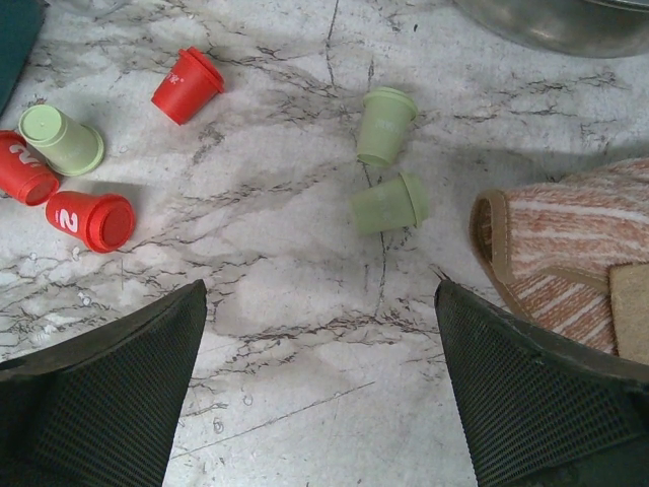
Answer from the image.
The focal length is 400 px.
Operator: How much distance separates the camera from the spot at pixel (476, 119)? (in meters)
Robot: 0.278 metres.
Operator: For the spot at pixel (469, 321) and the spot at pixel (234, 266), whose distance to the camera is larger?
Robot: The spot at pixel (234, 266).
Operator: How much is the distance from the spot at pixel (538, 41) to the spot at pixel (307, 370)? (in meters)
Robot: 0.260 metres.
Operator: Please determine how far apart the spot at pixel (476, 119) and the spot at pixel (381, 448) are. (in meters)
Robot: 0.224 metres.
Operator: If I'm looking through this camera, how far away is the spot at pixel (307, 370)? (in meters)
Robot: 0.239 metres.
